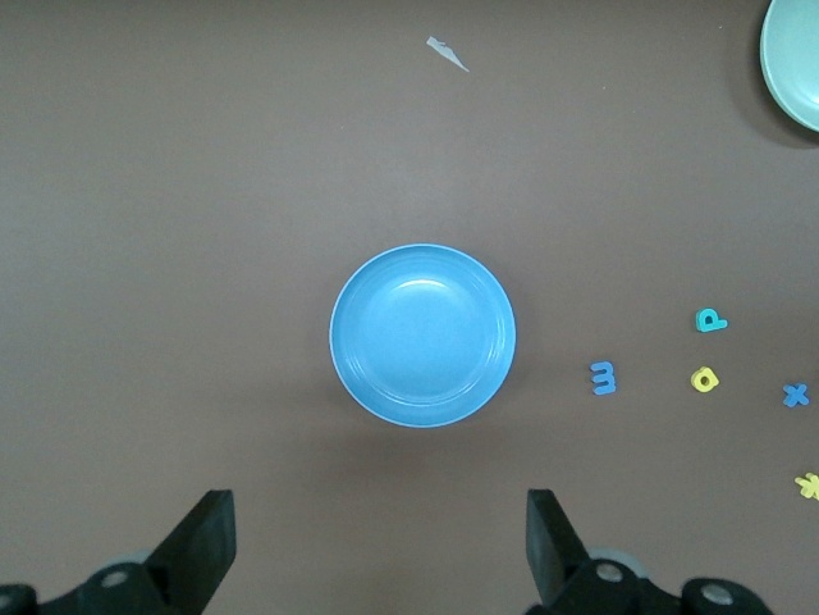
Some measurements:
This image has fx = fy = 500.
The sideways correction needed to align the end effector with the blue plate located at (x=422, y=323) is 2.0 centimeters to the right.
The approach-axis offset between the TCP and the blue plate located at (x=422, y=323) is 38.8 centimeters.
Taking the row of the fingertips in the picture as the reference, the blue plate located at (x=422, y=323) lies above it.
